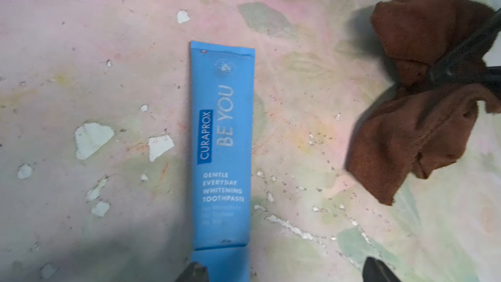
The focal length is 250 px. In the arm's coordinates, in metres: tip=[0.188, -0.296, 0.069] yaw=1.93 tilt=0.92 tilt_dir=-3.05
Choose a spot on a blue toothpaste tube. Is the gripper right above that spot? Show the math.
Blue toothpaste tube: at (222, 66)
Where the gripper would land: (255, 249)
Gap right in the picture ≈ -0.031 m
Gap up in the picture ≈ 0.100 m
Picture right, in the arm's axes = (cos(yaw), sin(yaw)) = (cos(1.93), sin(1.93)) = (-0.352, 0.936)
Picture up, in the arm's axes = (-sin(yaw), cos(yaw)) = (-0.936, -0.352)
Move = gap right × picture right + gap up × picture up = -0.031 × (-0.352, 0.936) + 0.100 × (-0.936, -0.352) = (-0.083, -0.064) m
Target = tip + move = (0.188, -0.296) + (-0.083, -0.064) = (0.105, -0.360) m
Length of the move = √((-0.083)² + (-0.064)²) = 0.105 m
Lined up (within 0.02 m)? 0.105 ≥ 0.02, so no
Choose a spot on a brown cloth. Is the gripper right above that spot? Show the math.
Brown cloth: at (414, 136)
Where the gripper would land: (255, 249)
Gap right in the picture ≈ 0.096 m
Gap up in the picture ≈ 0.063 m
Picture right, in the arm's axes = (cos(yaw), sin(yaw)) = (cos(1.93), sin(1.93)) = (-0.352, 0.936)
Picture up, in the arm's axes = (-sin(yaw), cos(yaw)) = (-0.936, -0.352)
Move = gap right × picture right + gap up × picture up = 0.096 × (-0.352, 0.936) + 0.063 × (-0.936, -0.352) = (-0.093, 0.068) m
Target = tip + move = (0.188, -0.296) + (-0.093, 0.068) = (0.095, -0.228) m
Length of the move = √((-0.093)² + 0.068²) = 0.115 m
Lined up (within 0.02 m)? 0.115 ≥ 0.02, so no
